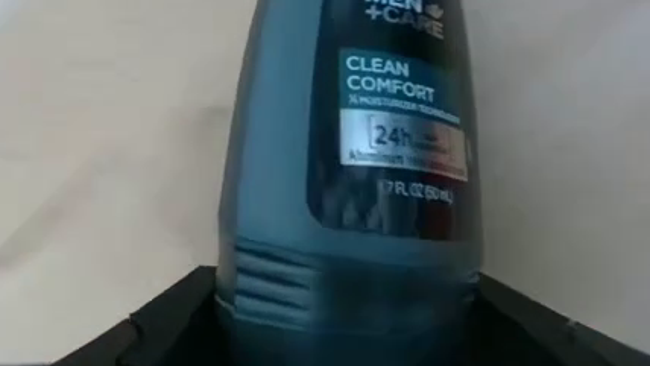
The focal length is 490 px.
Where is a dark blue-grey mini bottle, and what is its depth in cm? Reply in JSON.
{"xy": [351, 255], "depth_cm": 7.6}
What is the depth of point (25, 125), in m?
0.135
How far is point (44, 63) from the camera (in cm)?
13.2
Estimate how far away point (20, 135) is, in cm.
13.6
